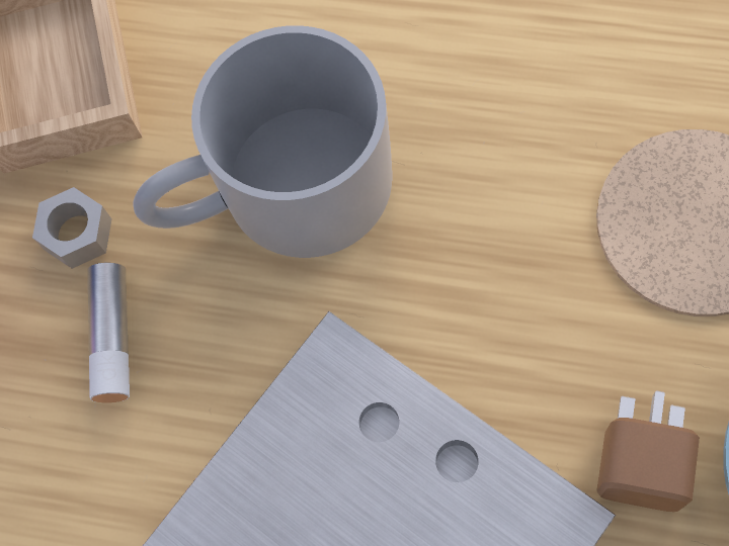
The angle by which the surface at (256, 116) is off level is 88°.
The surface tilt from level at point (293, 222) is 90°.
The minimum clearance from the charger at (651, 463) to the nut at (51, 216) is 26 centimeters.
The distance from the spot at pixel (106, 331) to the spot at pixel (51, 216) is 7 centimeters.
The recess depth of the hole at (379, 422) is 1 centimeter.
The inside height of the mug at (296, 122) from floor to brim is 7 centimeters.
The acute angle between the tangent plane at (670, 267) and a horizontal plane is 0°.
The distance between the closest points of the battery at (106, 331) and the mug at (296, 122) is 3 centimeters.
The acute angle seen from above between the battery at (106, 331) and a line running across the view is 84°.
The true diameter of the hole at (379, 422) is 2 centimeters.
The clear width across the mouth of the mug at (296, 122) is 8 centimeters.
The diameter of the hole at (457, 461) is 2 centimeters.
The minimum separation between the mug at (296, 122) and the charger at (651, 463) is 14 centimeters.
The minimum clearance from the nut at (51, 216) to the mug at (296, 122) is 3 centimeters.
